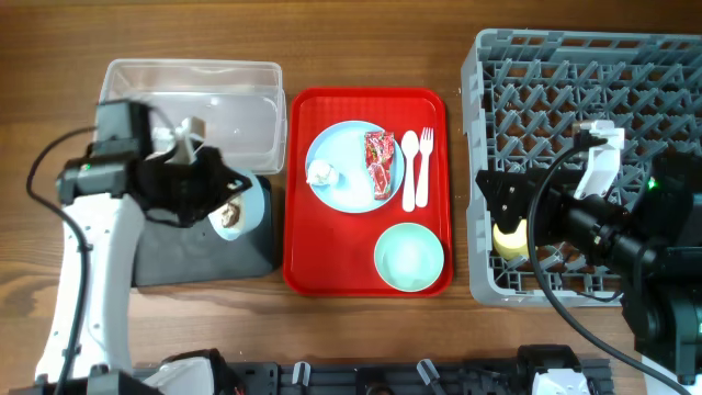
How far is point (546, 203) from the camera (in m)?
0.49
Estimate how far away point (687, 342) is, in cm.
37.8
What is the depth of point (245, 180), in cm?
74.1
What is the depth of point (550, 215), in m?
0.50
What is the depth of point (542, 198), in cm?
49.7
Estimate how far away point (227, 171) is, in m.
0.71
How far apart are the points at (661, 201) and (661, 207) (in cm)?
0.6
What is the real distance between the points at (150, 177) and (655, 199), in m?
0.49
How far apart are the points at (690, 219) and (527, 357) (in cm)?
37.3
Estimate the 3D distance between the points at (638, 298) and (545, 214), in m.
0.12
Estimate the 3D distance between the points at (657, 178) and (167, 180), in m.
0.52
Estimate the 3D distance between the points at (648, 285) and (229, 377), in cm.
56.4
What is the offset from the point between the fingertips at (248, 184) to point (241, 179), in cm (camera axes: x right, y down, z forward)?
-0.7, -0.8, -1.3
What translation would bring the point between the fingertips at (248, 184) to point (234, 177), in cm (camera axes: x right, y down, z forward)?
-1.5, -1.0, -2.5
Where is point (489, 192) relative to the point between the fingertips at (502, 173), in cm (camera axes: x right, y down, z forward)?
-2.8, 2.3, -4.6
